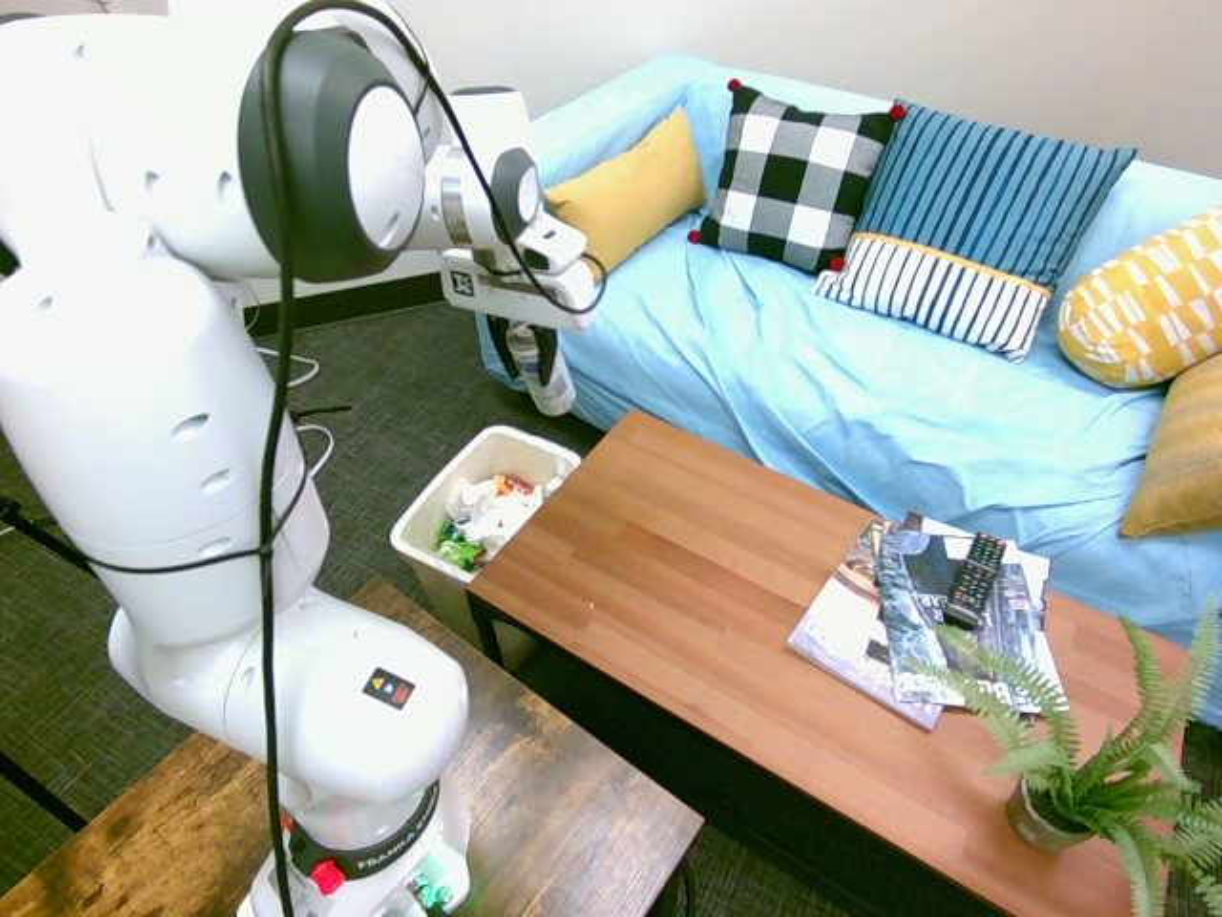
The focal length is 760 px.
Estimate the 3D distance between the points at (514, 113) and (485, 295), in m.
0.22
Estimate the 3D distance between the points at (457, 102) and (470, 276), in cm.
21.4
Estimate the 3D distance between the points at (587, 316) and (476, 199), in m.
0.21
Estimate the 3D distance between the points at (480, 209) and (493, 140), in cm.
7.5
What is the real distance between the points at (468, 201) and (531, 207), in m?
0.08
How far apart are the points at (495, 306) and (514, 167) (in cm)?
22.8
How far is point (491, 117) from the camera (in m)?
0.74
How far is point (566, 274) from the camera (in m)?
0.84
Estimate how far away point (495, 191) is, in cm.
70.7
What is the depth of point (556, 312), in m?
0.88
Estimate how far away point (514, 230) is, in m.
0.74
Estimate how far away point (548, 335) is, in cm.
92.9
